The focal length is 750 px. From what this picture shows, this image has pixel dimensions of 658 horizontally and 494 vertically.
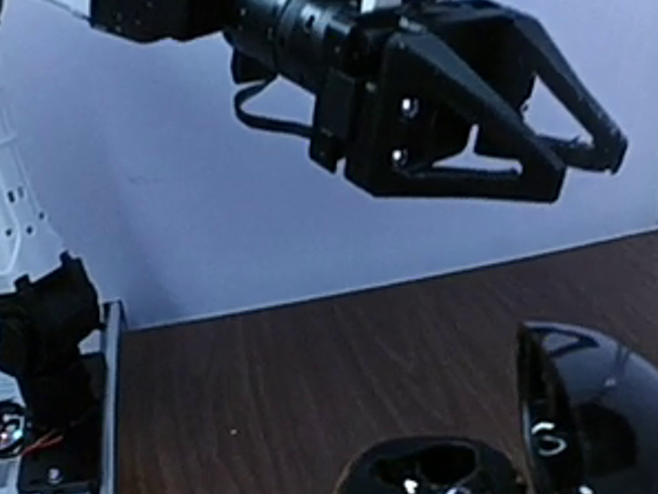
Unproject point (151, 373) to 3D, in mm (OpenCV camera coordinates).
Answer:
(-170, 121, 703)

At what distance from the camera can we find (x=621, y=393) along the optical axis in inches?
3.51

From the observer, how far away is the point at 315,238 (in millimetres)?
843

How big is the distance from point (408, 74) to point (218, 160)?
547mm

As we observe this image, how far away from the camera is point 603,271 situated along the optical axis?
0.804m

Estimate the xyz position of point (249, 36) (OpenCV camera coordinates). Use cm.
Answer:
(-4.0, -10.1, 35.3)

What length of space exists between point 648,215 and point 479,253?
0.249 m

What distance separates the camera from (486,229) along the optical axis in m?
0.885

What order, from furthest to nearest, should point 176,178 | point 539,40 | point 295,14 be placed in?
point 176,178, point 295,14, point 539,40

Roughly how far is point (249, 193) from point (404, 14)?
0.538 meters

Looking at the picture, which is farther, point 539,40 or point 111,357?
point 111,357

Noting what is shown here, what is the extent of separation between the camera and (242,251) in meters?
0.833

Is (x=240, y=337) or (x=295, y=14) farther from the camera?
(x=240, y=337)

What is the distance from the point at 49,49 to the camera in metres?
0.707

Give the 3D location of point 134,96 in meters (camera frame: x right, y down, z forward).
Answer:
(-0.202, -0.151, 0.745)

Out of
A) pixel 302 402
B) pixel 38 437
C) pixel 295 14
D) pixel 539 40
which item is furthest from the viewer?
pixel 302 402

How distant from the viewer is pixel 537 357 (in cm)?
9.8

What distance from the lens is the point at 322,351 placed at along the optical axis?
0.719m

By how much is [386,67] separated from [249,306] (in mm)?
618

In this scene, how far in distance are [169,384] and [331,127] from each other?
1.493ft

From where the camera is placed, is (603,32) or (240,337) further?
(603,32)

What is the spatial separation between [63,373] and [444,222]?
0.469m

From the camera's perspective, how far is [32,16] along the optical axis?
0.688 meters
